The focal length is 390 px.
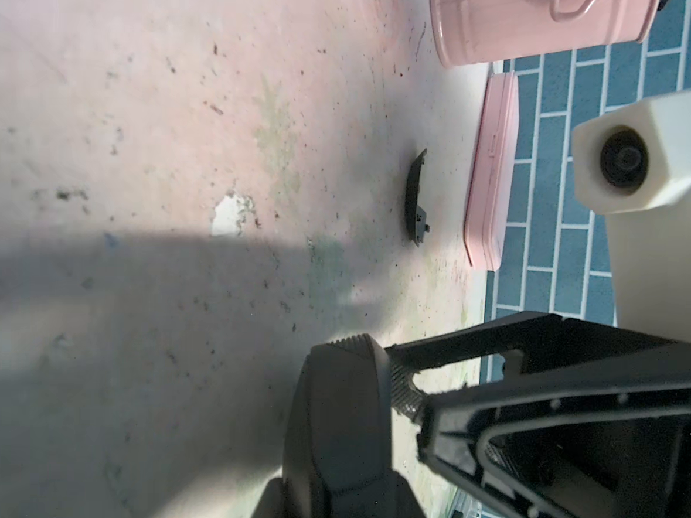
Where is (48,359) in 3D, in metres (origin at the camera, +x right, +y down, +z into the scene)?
(-0.051, 0.016, 0.067)

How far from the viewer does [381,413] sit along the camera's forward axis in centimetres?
7.5

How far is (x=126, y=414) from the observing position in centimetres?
8.1

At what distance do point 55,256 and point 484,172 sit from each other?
0.382 meters

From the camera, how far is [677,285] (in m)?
0.112

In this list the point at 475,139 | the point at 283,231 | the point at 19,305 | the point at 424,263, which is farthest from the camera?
the point at 475,139

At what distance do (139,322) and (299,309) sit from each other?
0.062m

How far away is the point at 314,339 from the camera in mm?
148

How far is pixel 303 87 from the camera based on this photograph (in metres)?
0.127

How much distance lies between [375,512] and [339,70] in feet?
0.434

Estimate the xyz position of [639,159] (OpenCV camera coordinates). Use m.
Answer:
(0.080, -0.025, 0.109)

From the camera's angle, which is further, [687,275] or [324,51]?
[324,51]

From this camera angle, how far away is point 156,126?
0.266ft

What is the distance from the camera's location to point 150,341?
8.4cm

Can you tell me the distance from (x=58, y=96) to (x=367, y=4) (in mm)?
134

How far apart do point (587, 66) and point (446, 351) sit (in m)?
0.570

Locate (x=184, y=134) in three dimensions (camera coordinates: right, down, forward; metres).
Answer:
(-0.036, -0.026, 0.088)

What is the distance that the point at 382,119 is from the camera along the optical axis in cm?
18.7

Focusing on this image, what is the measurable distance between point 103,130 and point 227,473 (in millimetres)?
89

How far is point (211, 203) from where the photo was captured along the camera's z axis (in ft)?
0.317

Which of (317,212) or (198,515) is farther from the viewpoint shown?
(317,212)

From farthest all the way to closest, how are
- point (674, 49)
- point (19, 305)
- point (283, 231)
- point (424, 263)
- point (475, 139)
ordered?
point (674, 49)
point (475, 139)
point (424, 263)
point (283, 231)
point (19, 305)

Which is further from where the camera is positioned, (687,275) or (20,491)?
(687,275)
